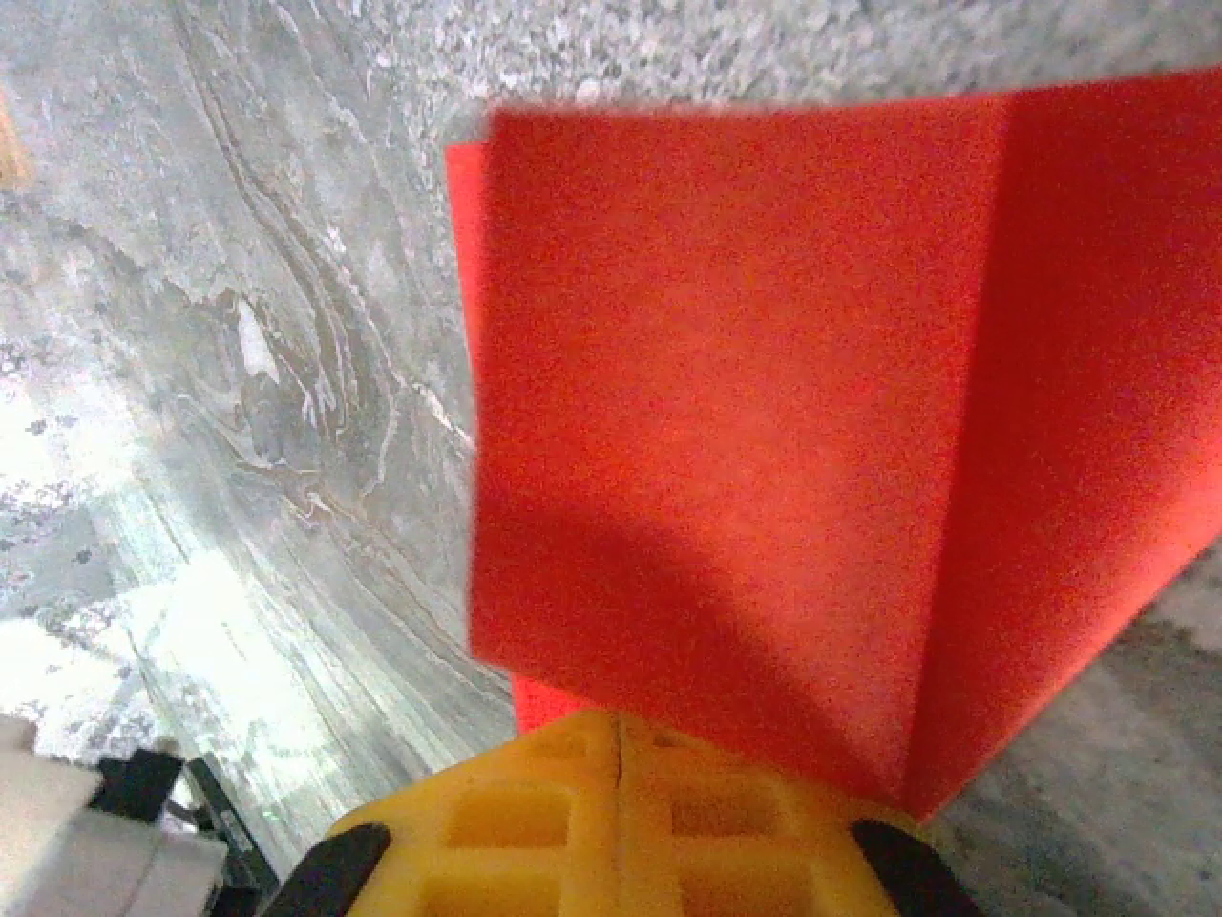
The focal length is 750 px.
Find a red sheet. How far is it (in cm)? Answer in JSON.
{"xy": [850, 392], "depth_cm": 5.6}
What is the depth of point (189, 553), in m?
0.300
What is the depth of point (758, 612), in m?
0.067
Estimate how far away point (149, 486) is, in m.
0.330
